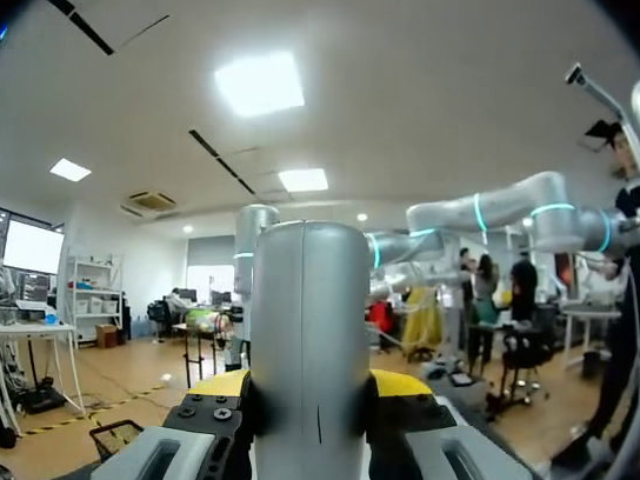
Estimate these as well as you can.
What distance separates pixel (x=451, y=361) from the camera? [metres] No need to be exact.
1.85 m
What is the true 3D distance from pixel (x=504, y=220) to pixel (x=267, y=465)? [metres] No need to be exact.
0.66 m
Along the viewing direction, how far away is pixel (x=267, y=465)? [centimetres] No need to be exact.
7 cm
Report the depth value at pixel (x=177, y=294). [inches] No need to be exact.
197 in
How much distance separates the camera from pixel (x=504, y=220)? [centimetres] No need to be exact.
50 cm
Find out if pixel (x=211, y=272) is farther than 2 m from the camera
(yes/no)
Yes
